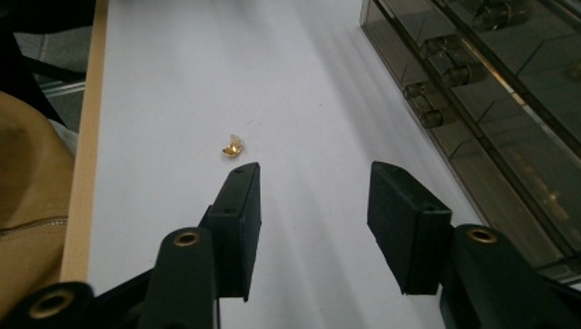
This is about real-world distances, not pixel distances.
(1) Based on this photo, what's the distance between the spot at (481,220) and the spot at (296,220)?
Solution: approx. 10.6 centimetres
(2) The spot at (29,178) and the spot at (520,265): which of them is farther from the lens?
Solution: the spot at (29,178)
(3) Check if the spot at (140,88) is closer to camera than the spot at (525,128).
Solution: no
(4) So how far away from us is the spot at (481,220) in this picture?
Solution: approx. 16.9 centimetres
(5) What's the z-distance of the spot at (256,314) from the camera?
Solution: approx. 15.2 centimetres
